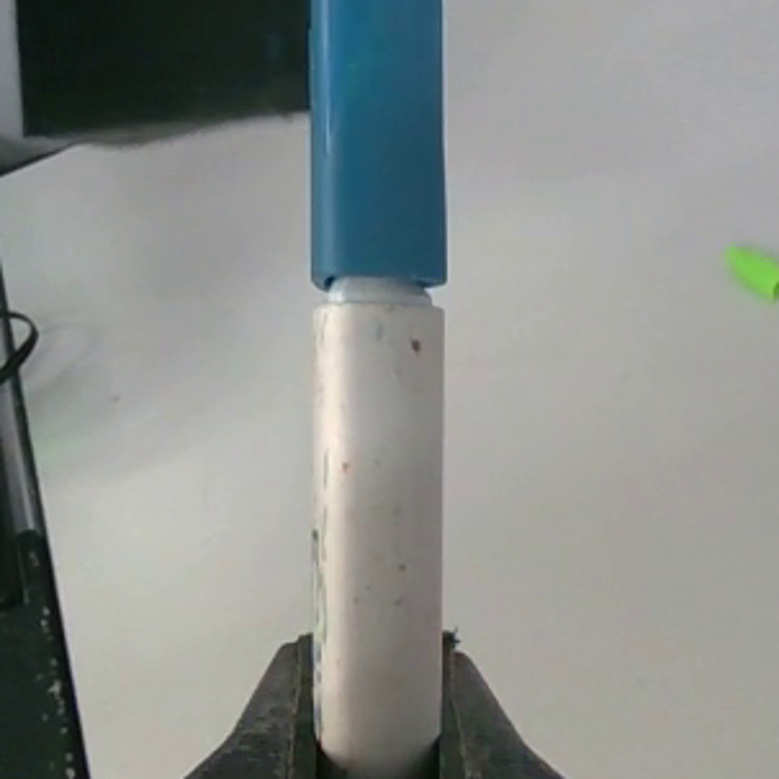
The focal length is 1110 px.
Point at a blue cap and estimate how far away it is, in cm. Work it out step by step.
Position in the image: (358, 70)
Edges: (311, 108), (442, 107)
Size in pixels = √((442 - 311)² + (108 - 107)²) = 131 px
Real size ≈ 1.1 cm
Distance from the camera = focal length · real size / size in pixels = 1110 · 1.1 / 131 = 9.3 cm
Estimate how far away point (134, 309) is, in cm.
62.5
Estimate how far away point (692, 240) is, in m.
0.560
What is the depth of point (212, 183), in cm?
67.0
